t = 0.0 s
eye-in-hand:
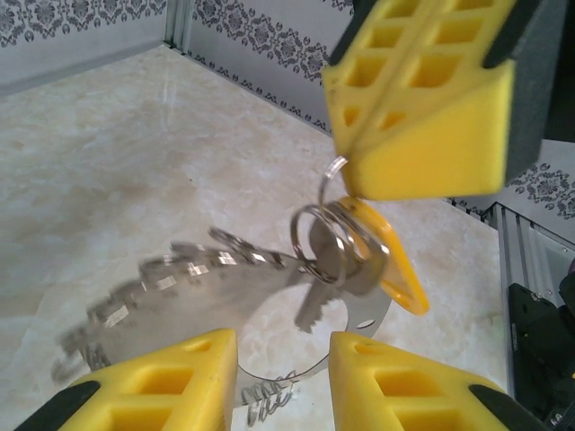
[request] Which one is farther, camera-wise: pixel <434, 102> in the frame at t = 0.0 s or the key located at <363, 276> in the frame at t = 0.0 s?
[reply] key located at <363, 276> in the frame at t = 0.0 s
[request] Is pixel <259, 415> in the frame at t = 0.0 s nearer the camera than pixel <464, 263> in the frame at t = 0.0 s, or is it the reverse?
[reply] pixel <259, 415> in the frame at t = 0.0 s
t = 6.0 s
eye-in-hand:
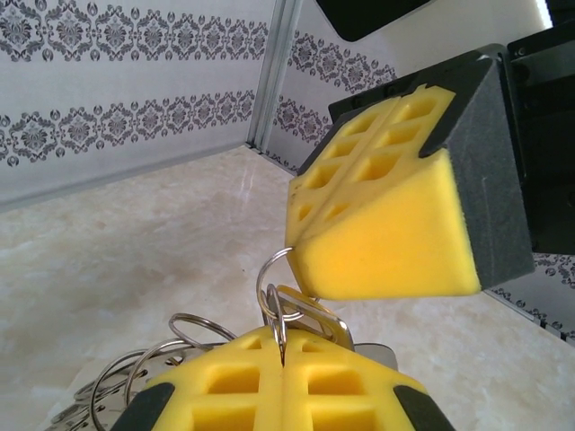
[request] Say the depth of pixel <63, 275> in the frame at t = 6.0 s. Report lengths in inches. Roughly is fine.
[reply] 15
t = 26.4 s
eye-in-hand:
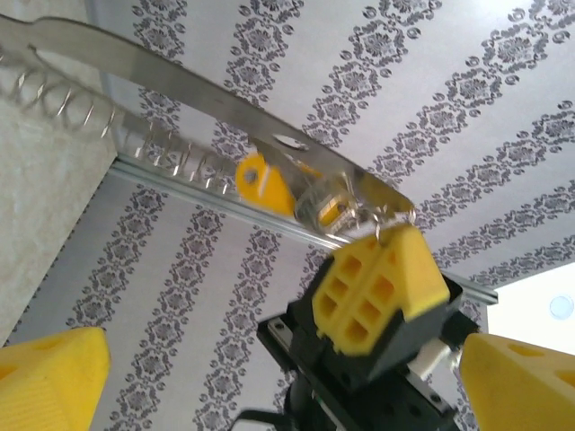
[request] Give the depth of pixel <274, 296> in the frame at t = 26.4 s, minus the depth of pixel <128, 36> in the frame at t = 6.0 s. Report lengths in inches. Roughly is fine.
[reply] 10
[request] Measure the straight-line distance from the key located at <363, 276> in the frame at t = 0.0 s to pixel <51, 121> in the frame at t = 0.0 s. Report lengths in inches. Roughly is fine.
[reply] 19
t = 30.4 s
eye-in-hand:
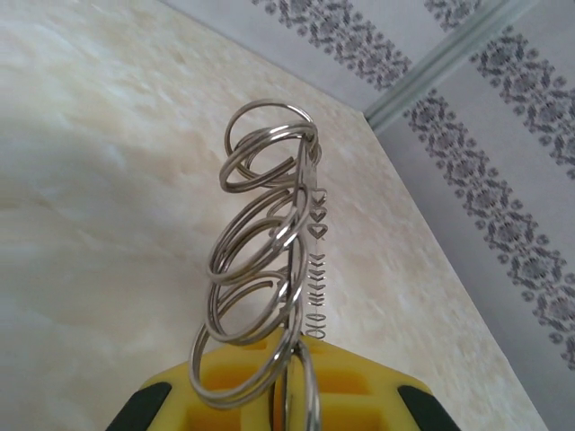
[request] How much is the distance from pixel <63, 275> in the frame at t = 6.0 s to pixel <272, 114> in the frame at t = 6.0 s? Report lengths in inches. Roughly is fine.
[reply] 22
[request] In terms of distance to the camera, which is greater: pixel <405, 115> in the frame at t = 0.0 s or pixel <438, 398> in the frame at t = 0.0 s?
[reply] pixel <405, 115> in the frame at t = 0.0 s
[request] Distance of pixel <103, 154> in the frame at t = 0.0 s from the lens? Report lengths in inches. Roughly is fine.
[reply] 17
